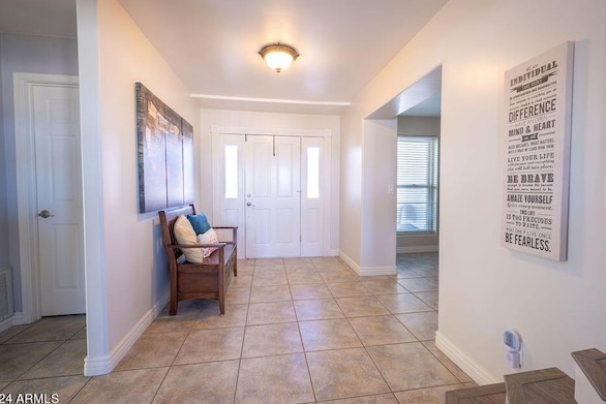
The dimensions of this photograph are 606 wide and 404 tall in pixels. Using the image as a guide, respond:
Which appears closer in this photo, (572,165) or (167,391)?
(572,165)

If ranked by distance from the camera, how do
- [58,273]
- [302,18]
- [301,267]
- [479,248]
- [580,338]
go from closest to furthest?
[580,338] → [479,248] → [302,18] → [58,273] → [301,267]

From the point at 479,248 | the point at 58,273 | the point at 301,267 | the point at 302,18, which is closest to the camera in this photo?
the point at 479,248

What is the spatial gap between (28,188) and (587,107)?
3.64 meters

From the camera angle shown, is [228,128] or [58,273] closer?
[58,273]

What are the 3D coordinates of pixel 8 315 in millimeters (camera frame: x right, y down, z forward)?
(-2428, 940, 2317)

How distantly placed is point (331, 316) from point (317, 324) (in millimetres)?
195

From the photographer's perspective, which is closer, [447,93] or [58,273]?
[447,93]

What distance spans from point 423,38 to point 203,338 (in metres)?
2.93

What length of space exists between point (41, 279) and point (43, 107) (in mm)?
1470

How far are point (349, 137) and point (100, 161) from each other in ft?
10.3

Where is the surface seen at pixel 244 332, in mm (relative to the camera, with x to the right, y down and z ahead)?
(-474, 1067, 2233)

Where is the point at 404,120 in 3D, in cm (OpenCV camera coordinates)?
(181, -144, 466)

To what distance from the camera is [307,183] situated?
4495mm

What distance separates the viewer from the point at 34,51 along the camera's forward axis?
228 centimetres

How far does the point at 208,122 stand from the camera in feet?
13.9

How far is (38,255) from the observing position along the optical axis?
239 cm

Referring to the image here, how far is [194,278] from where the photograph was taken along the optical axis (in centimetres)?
256

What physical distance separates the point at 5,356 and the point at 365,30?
3.55 metres

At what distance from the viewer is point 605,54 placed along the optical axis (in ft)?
3.08

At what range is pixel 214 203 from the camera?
4334 millimetres

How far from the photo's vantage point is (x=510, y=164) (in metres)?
1.31

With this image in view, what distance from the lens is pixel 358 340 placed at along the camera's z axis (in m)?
2.08
